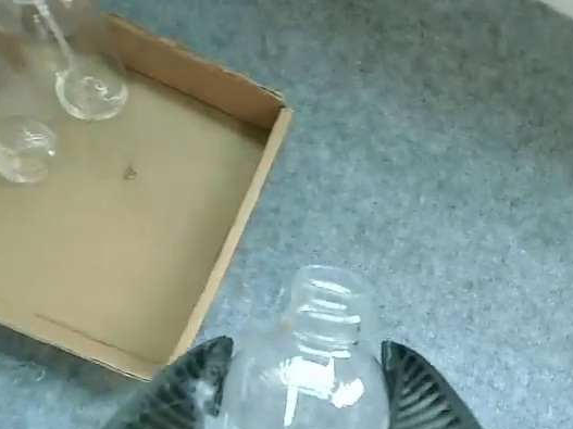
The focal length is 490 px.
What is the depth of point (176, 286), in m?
0.268
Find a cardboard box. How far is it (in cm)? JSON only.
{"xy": [99, 261], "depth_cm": 26.2}
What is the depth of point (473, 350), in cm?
29.5
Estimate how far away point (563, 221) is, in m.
0.316
